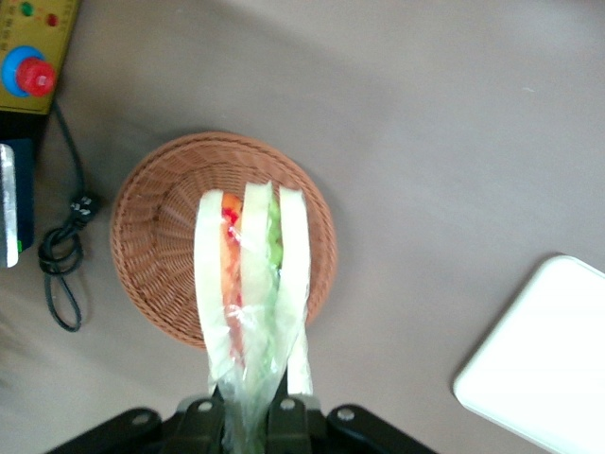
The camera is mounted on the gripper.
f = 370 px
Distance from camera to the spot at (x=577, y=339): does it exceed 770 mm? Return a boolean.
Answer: false
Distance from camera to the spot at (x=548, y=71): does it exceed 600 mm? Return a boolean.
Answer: false
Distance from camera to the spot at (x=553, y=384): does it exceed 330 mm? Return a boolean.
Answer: true
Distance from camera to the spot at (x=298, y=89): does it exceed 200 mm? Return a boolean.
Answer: true
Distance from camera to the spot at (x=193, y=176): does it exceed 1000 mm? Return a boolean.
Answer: false
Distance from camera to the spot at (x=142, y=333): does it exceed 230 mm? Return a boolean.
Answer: true
